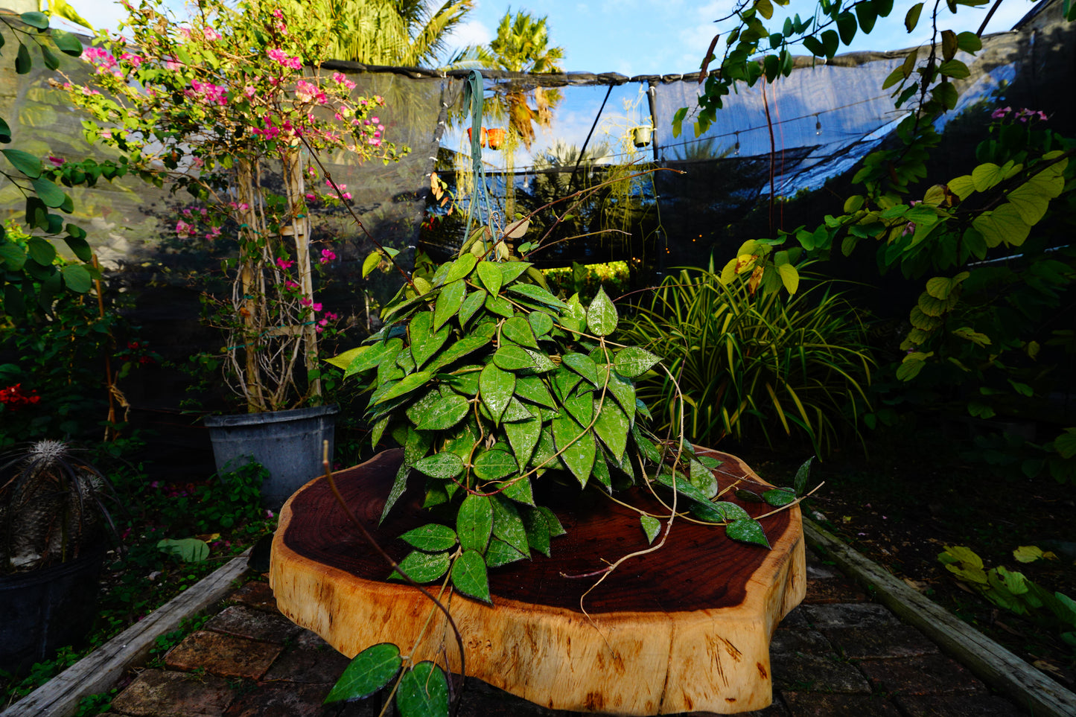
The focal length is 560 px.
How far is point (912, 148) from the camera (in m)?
0.880
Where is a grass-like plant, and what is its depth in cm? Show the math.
Pixel: (753, 359)
Edge pixels: (626, 333), (867, 383)
Apparent size = sqrt((867 - 626)^2 + (383 - 333)^2) = 246 px
True size ≈ 80.2 cm
Distance = focal length * true size / apparent size = 560 * 80.2 / 246 = 182.6 cm
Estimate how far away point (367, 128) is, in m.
1.839
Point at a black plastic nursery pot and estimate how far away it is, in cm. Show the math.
Pixel: (275, 446)
Edge pixels: (213, 447), (333, 444)
Apparent size = sqrt((333 - 213)^2 + (447 - 444)^2) = 120 px
True size ≈ 34.3 cm
Distance = focal length * true size / apparent size = 560 * 34.3 / 120 = 160.1 cm
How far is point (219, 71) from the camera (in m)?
1.559
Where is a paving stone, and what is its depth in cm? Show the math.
Pixel: (921, 675)
Edge pixels: (860, 668), (981, 683)
Apparent size = sqrt((981 - 860)^2 + (683 - 668)^2) = 122 px
True size ≈ 19.8 cm
Distance = focal length * true size / apparent size = 560 * 19.8 / 122 = 90.9 cm
